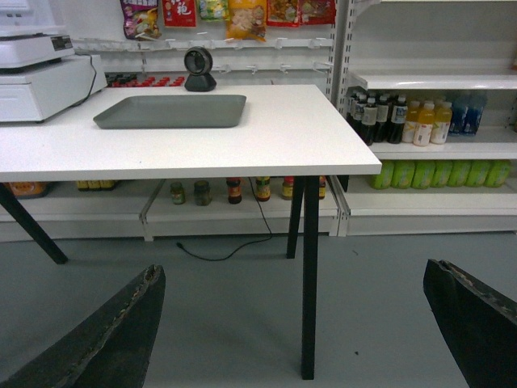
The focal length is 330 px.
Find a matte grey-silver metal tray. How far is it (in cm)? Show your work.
Position in the image: (220, 117)
Endpoints: (101, 112), (242, 110)
Apparent size = sqrt((242 - 101)**2 + (112 - 110)**2) = 141 px
Actual size ~ 35.5 cm
Distance = focal length * actual size / apparent size = 330 * 35.5 / 141 = 83.1 cm
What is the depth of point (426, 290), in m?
0.103
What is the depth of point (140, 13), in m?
1.400
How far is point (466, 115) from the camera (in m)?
1.581
